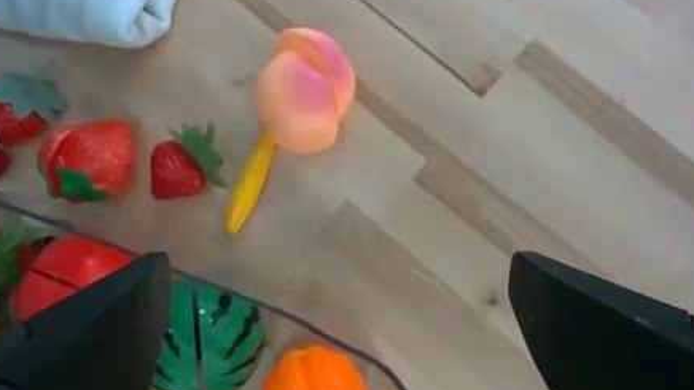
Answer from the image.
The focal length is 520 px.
[request] A graduated filter darkens the photo progressively toward its bottom edge. Which of the strawberry near (187, 161) or the striped watermelon gets darkened more?
[reply] the striped watermelon
[request] Loading items starting from the right side of the image, is the strawberry near (187, 161) loaded after or before the pink-orange toy fruit near (306, 77)?
[reply] after
[request] An arrow drawn on the photo from the strawberry near (187, 161) to the pink-orange toy fruit near (306, 77) points which way horizontally, left or right?
[reply] right
